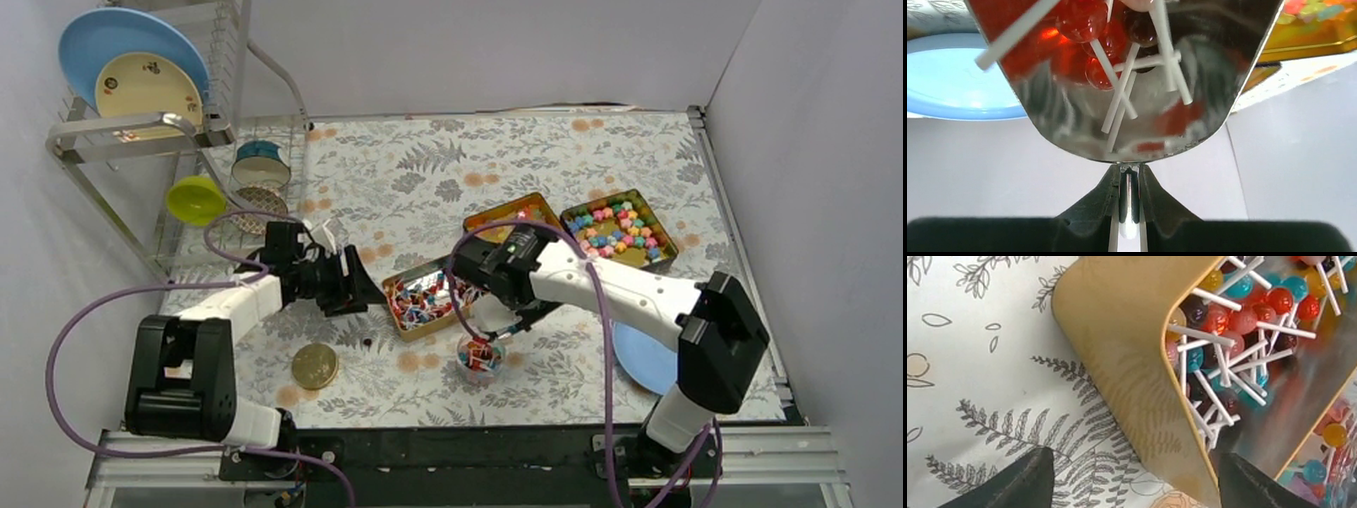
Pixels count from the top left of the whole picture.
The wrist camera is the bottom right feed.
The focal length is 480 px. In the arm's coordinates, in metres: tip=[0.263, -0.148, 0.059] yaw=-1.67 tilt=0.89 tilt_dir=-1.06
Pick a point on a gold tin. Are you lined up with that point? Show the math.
Gold tin: pixel (1125, 288)
Where the gripper would land if lowered vertically: (1052, 417)
Gap right in the picture ≈ 0.007 m
Gap up in the picture ≈ 0.051 m
Picture right, in the arm's axes = (cos(yaw), sin(yaw)) = (cos(-1.67), sin(-1.67)) = (-0.099, -0.995)
Picture up, in the arm's axes = (-sin(yaw), cos(yaw)) = (0.995, -0.099)
Move = gap right × picture right + gap up × picture up = 0.007 × (-0.099, -0.995) + 0.051 × (0.995, -0.099) = (0.050, -0.012) m
New position = tip + move = (0.263, -0.148) + (0.050, -0.012) = (0.313, -0.160) m
Distance to move = √(0.050² + (-0.012)²) = 0.051 m
Lined up (within 0.02 m)? 0.051 ≥ 0.02, so no
